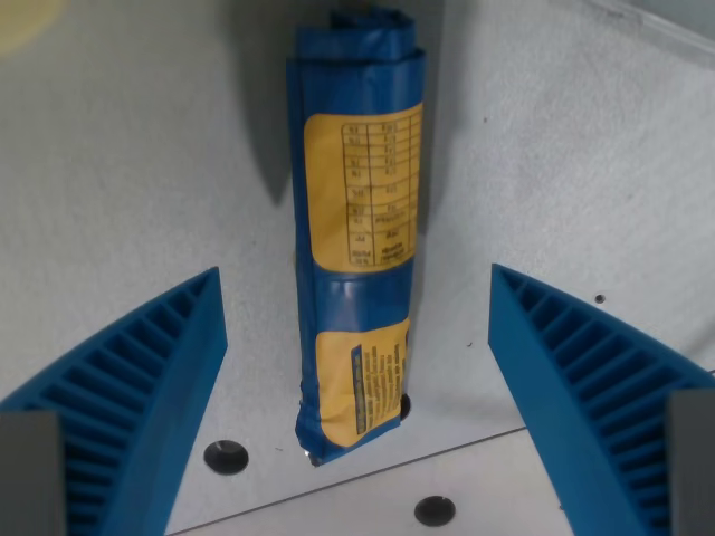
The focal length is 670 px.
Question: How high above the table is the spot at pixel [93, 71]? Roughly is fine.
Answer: 0 centimetres.

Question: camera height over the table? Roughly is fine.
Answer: 21 centimetres.

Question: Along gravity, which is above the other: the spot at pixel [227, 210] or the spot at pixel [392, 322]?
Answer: The spot at pixel [392, 322].

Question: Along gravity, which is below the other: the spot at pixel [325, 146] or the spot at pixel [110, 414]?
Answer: The spot at pixel [325, 146].

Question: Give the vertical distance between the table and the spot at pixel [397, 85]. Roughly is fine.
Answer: 3 centimetres.

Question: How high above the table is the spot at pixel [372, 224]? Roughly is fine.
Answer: 3 centimetres.

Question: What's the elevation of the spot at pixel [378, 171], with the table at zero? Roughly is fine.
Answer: 3 centimetres.

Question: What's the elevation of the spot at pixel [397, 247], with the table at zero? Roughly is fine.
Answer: 3 centimetres.

